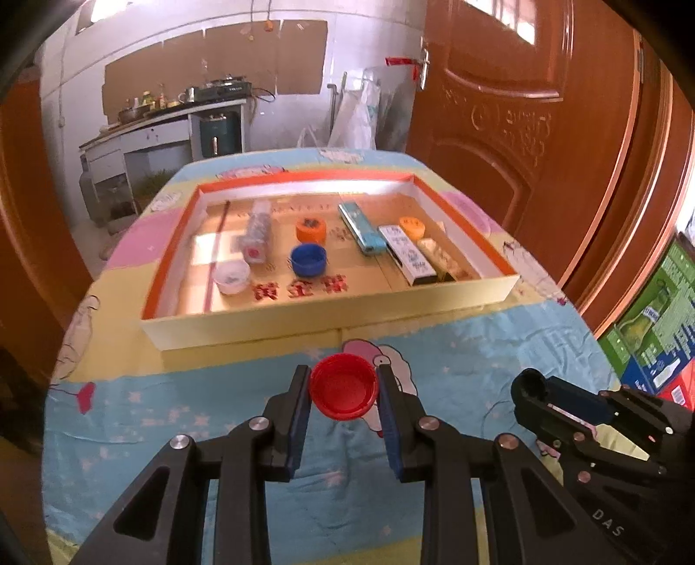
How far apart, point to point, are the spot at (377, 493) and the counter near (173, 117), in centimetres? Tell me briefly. Close to 178.3 cm.
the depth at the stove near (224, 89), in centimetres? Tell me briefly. Roughly 100.0 cm.
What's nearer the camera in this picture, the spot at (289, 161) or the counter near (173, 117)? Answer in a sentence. The spot at (289, 161) is closer to the camera.
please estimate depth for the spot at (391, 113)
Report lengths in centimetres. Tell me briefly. 132.8 cm from the camera.
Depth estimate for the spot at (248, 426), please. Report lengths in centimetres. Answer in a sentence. The depth is 7.6 cm.
